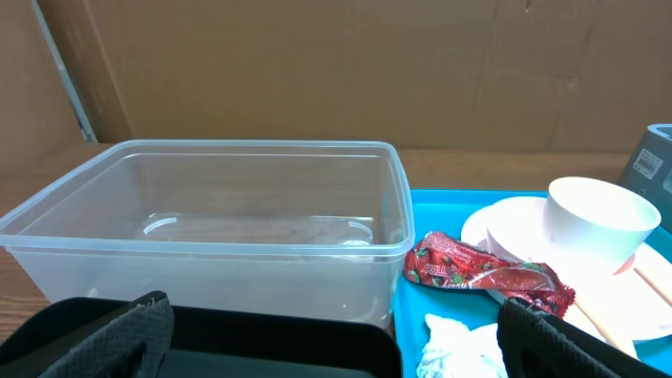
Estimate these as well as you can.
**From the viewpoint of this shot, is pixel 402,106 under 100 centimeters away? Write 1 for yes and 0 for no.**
1

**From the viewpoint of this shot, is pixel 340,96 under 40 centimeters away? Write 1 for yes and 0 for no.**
0

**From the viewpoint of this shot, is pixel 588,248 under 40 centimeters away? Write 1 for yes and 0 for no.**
1

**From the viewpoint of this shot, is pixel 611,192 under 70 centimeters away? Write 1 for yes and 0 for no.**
1

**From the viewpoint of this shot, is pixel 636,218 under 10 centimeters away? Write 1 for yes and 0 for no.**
0

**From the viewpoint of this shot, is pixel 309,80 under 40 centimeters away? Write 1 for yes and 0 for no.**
0

